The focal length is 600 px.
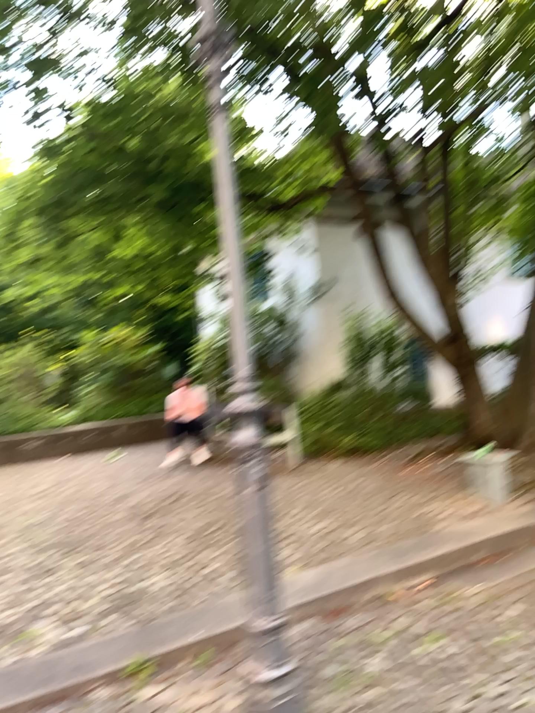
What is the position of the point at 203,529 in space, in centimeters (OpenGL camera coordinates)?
(-49, -141, -466)

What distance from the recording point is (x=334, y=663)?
2.72 m

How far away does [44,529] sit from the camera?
16.3ft

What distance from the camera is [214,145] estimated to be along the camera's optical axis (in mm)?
2139

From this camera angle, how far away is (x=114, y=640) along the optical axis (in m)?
2.90

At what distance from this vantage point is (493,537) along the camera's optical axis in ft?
14.6

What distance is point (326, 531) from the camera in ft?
14.8

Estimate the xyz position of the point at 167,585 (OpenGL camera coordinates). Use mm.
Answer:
(-593, -1414, -3572)

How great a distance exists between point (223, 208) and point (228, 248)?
5.7 inches

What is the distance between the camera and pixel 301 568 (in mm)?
3795

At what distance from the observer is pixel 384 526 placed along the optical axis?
15.0ft

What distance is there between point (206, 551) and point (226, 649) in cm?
128

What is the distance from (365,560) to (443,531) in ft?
2.75

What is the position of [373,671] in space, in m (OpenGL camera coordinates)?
(0.47, -1.42, -2.63)

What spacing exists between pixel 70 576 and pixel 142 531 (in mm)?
926

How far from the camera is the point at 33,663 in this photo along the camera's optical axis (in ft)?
8.83
